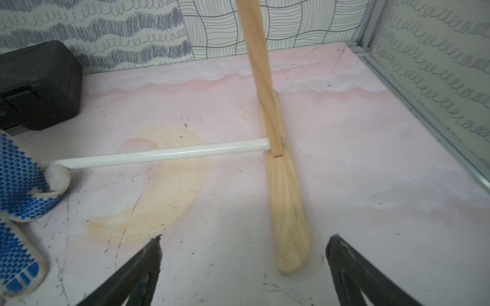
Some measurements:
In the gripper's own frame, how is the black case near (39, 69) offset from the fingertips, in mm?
The gripper should go 306 mm left, 74 mm up and 214 mm forward.

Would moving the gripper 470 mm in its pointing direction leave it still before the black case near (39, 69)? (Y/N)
N

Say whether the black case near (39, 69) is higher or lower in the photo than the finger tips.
The black case near (39, 69) is higher in the photo.

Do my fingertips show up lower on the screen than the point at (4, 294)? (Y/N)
N.

